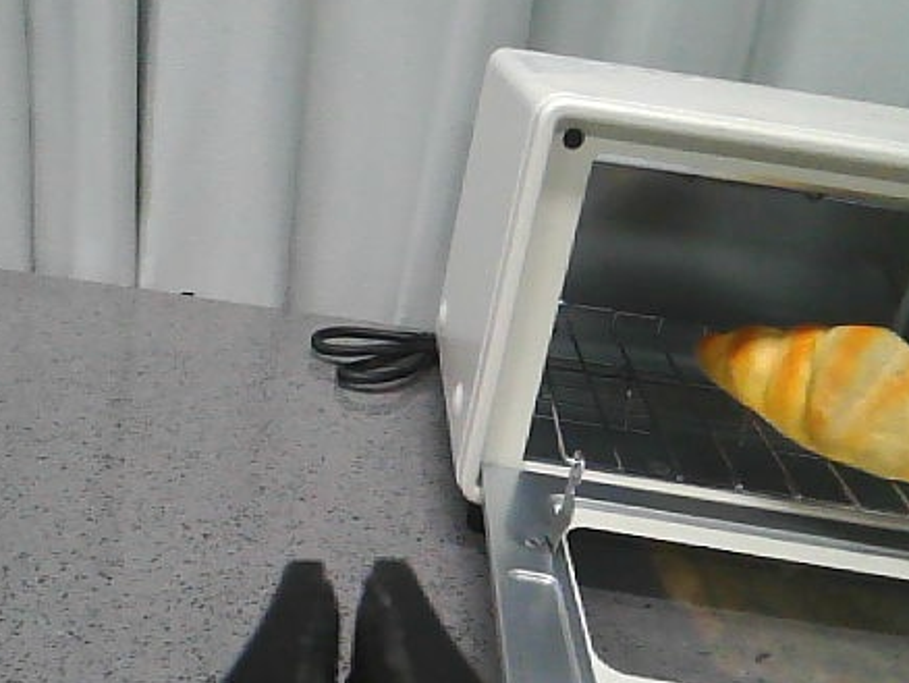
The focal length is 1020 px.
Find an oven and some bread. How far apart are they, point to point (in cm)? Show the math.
Oven: pixel (746, 615), depth ~ 44.4 cm
Bread: pixel (874, 405), depth ~ 41.1 cm
Difference in the image plane ~ 10.0 cm
Depth difference = 44.4 - 41.1 = 3.3 cm
Total distance = sqrt(difference in the image plane**2 + depth difference**2) = sqrt(10.0**2 + 3.3**2) = 10.5 cm
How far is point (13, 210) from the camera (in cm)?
70.2
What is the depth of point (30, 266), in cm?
71.8
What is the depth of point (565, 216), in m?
0.408
